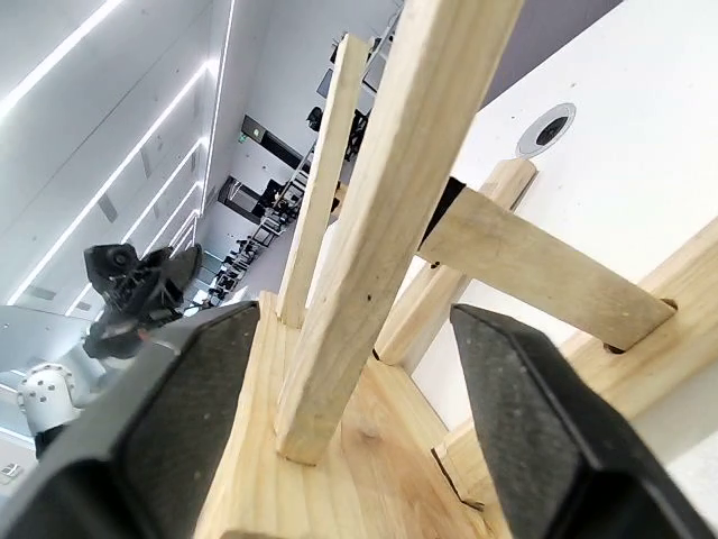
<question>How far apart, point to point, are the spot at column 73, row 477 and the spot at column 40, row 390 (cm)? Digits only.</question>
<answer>43.4</answer>
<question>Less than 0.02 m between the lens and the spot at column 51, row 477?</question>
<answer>no</answer>
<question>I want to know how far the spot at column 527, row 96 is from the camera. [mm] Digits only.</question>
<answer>382</answer>
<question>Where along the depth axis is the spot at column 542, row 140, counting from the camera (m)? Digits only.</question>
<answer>0.311</answer>
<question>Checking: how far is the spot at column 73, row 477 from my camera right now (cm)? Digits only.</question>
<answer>4.5</answer>
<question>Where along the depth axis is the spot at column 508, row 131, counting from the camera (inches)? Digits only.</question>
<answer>14.7</answer>
